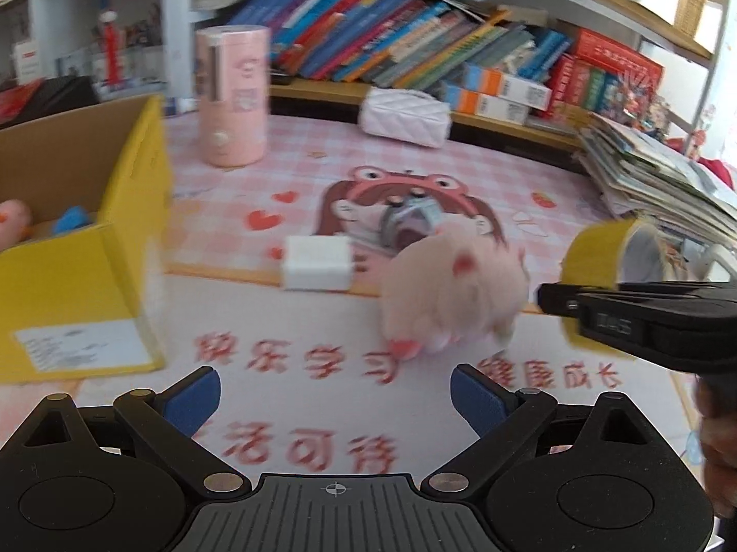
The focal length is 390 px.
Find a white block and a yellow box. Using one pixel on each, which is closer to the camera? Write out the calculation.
White block: pixel (314, 262), depth ≈ 28.2 cm
Yellow box: pixel (65, 306), depth ≈ 16.9 cm
Compare the depths: 16.9 < 28.2
Answer: yellow box
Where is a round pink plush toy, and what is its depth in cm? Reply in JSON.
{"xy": [16, 218], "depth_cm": 27.4}
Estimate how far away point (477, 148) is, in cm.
54.8
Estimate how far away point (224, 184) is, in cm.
39.7
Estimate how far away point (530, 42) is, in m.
0.50
